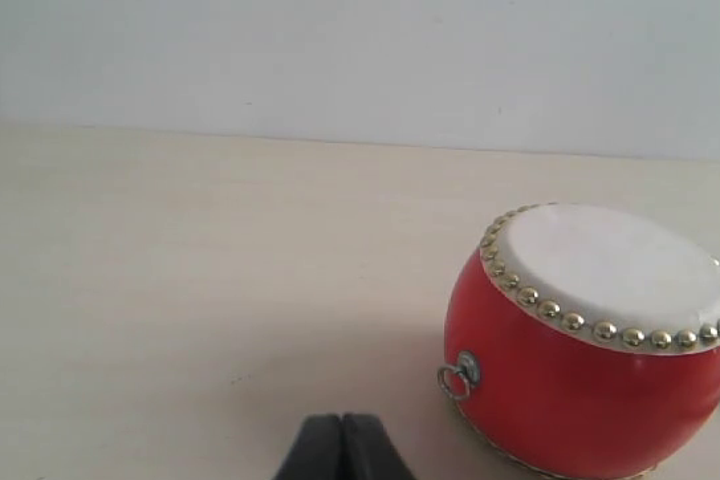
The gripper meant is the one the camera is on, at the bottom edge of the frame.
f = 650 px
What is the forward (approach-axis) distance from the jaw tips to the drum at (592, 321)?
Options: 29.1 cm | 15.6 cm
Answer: 15.6 cm
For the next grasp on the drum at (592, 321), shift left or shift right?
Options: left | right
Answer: right
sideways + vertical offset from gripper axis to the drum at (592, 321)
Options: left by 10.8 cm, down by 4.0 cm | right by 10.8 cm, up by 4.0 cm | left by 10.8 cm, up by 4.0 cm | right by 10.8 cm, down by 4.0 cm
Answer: right by 10.8 cm, down by 4.0 cm
